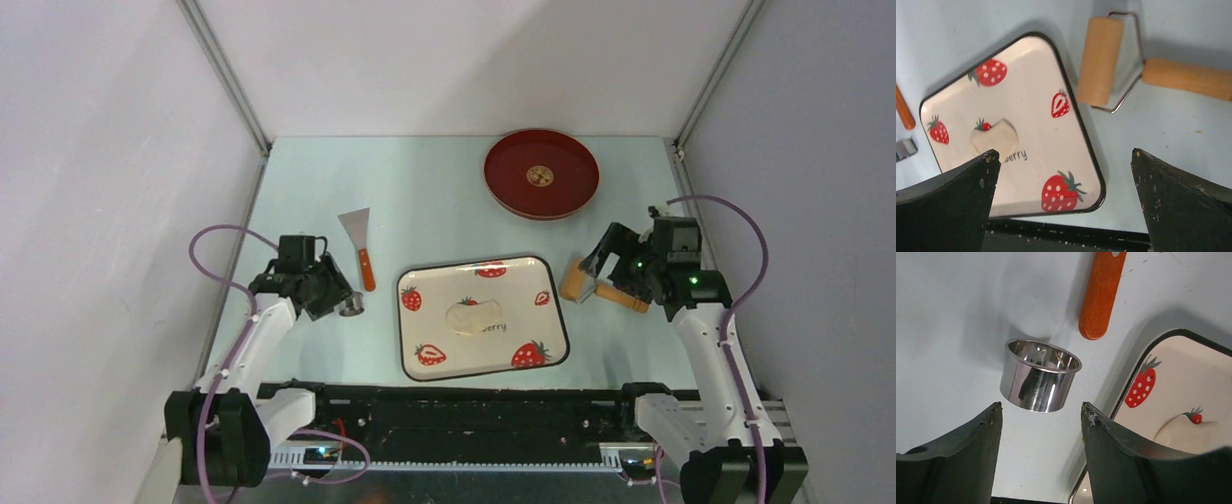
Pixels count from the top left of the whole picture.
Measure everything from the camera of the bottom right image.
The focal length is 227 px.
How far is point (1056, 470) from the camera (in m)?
0.27
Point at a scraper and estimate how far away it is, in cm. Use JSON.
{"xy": [1100, 296], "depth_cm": 18.4}
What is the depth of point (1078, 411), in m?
0.25
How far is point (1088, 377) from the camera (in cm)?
23.3
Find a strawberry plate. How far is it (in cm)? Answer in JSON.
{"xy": [1187, 373], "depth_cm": 27.3}
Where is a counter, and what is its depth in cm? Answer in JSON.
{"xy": [898, 330], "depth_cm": 16.2}
